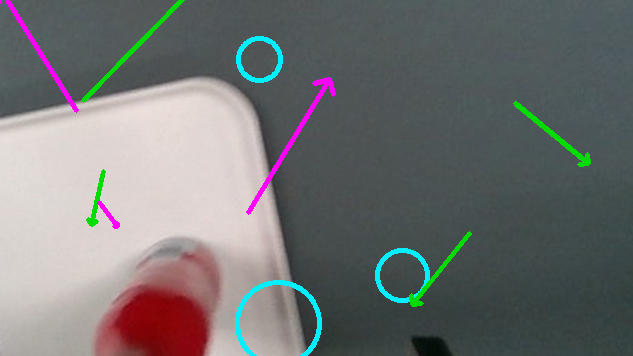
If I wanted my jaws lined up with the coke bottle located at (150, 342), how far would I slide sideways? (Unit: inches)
1.0 inches left
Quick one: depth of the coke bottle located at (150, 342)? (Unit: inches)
10.5 inches
